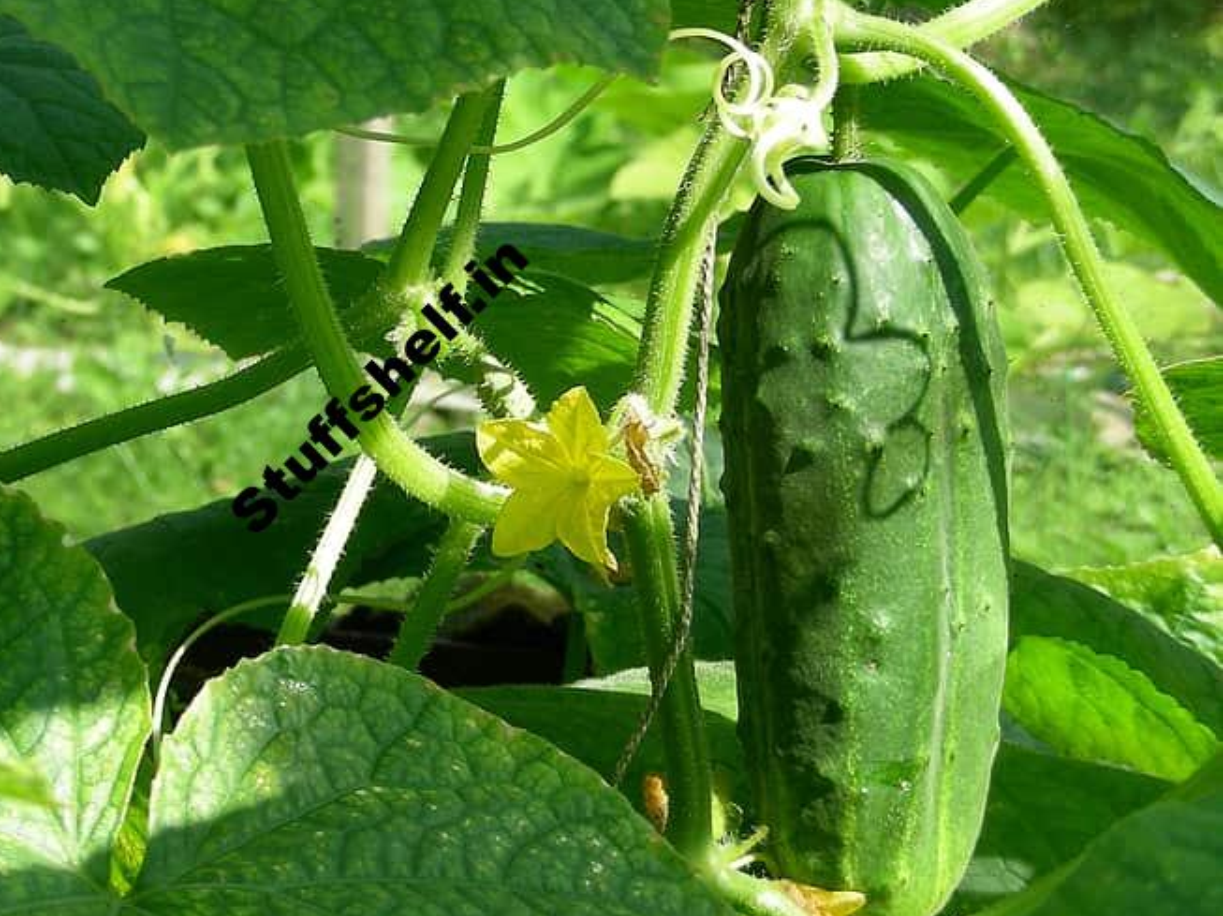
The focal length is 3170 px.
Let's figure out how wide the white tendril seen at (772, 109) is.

22 mm

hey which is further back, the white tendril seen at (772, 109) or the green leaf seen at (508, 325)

The green leaf

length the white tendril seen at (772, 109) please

33 mm

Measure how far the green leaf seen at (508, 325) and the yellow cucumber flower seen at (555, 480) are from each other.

192 mm

